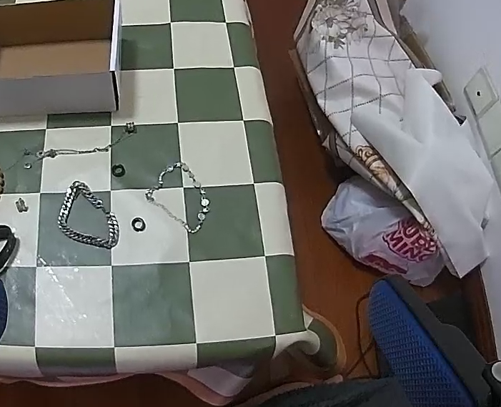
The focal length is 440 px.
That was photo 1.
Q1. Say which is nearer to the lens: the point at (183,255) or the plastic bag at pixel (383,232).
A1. the point at (183,255)

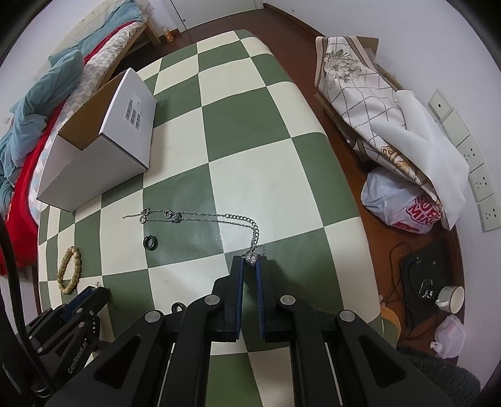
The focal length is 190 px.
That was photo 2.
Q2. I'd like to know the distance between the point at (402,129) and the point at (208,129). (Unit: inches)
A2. 17.4 inches

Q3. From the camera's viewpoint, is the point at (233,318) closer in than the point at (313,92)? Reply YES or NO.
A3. YES

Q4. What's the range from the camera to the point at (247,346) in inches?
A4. 4.7 inches

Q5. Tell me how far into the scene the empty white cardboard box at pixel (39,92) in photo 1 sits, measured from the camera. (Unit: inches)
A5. 16.7 inches

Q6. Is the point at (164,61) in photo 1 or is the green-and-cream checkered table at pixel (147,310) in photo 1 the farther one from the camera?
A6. the point at (164,61) in photo 1

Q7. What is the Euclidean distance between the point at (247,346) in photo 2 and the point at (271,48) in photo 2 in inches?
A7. 53.3 inches

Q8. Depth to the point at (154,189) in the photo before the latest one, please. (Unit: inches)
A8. 17.7 inches

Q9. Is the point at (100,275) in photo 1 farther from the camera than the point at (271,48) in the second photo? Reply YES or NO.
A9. NO

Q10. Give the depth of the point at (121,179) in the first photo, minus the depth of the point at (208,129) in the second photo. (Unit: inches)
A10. 10.7 inches

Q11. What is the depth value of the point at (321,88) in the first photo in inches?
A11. 34.5 inches

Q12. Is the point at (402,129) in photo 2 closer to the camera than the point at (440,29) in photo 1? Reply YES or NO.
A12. YES

